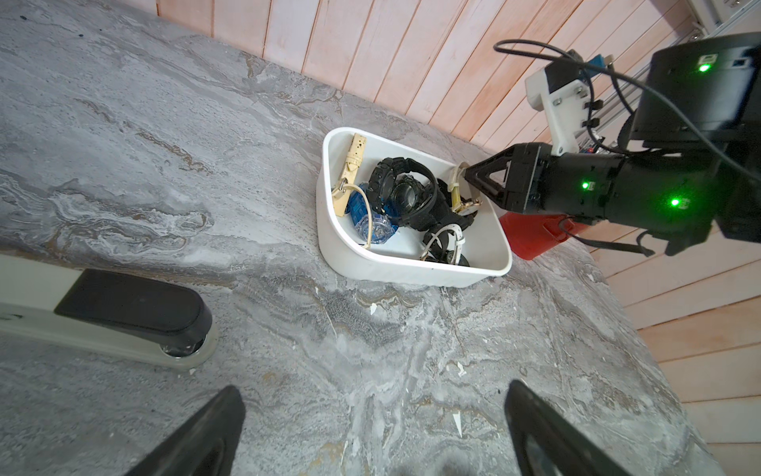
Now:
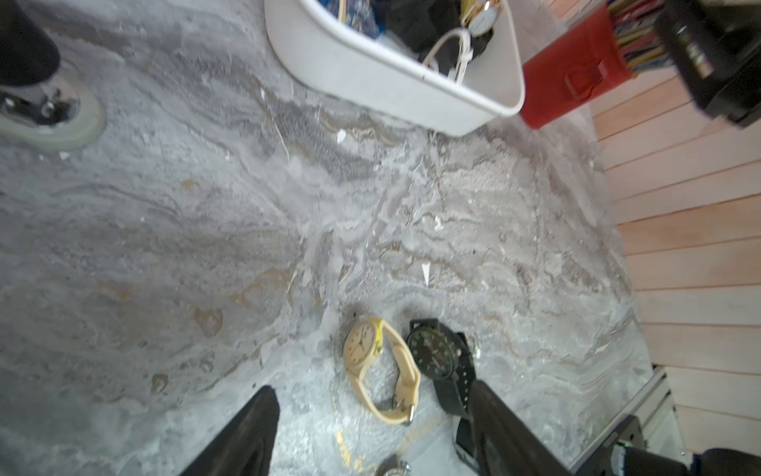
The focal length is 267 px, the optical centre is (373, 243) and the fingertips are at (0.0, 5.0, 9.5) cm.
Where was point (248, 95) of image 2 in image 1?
[307, 293]
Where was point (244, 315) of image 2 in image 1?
out of view
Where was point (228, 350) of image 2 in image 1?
out of view
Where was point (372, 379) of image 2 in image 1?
out of view
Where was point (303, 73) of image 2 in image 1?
[344, 272]
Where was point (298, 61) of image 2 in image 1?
[340, 266]
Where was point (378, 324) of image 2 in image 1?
out of view
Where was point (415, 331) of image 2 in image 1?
out of view
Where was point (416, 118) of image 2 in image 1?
[429, 283]
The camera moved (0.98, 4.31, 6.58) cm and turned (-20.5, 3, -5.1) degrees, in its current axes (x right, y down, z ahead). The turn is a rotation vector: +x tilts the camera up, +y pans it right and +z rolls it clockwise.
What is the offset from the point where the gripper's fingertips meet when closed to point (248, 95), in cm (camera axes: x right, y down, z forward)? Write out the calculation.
Same point in image 1: (307, 293)
Lens distortion: small, but non-square pixels can throw off triangulation
Depth ≈ 18.3 cm
Right of the camera ≈ -8.6 cm
Down from the camera ≈ -9.5 cm
From the fingertips = (right, down, depth) - fingertips = (-8.6, -9.5, 18.3) - (0.0, 5.0, 9.5) = (-8.6, -14.5, 8.8) cm
Would closing now pinch that exact spot? no
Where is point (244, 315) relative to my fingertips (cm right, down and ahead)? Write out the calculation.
Same point in image 1: out of view, so can't triangulate
Depth ≈ 15.8 cm
Right of the camera ≈ -7.7 cm
Down from the camera ≈ 4.0 cm
From the fingertips = (right, down, depth) - fingertips = (-7.7, 4.0, 15.8) - (0.0, 5.0, 9.5) = (-7.7, -1.0, 6.3) cm
Would closing now pinch that exact spot? no
